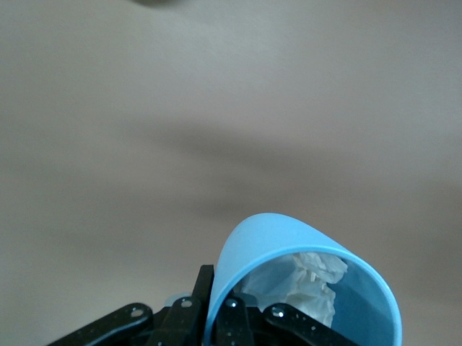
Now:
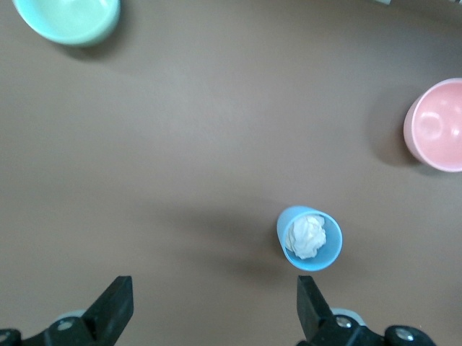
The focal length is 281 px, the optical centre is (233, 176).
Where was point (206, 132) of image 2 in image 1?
[292, 93]
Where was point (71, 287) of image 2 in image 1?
[152, 251]
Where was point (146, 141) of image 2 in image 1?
[226, 104]
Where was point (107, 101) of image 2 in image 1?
[179, 58]
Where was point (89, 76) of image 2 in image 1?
[157, 25]
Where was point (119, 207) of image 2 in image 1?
[197, 175]
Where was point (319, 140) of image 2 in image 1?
[416, 100]
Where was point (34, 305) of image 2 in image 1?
[118, 267]
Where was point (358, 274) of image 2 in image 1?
[433, 235]
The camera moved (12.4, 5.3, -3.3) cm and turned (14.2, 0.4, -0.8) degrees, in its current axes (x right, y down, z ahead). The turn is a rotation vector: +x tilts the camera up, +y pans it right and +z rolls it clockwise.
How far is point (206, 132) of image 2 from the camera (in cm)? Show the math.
Same point in image 1: (292, 93)
Lens distortion: small
With the camera's turn undone = (292, 93) rotated by (-14.2, -0.4, 0.8) degrees = (288, 166)
Disparity in x = 288 - 206 = 82 px
Pixels from centre = 288 - 233 = 55 px
Depth = (focal length × move right - pixels from centre × move ahead) / disparity = (281 × 12.4 - 55 × (-3.3)) / 82 = (3484.4 - (-181.5)) / 82 = 3665.9 / 82 = 44.7 cm
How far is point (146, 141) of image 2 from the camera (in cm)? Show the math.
Same point in image 1: (226, 104)
Lens distortion: small
With the camera's turn undone = (226, 104) rotated by (-14.2, -0.4, 0.8) degrees = (225, 175)
Disparity in x = 225 - 146 = 79 px
Pixels from centre = 225 - 233 = -8 px
Depth = (focal length × move right - pixels from centre × move ahead) / disparity = (281 × 12.4 - (-8) × (-3.3)) / 79 = (3484.4 - 26.4) / 79 = 3458 / 79 = 43.8 cm
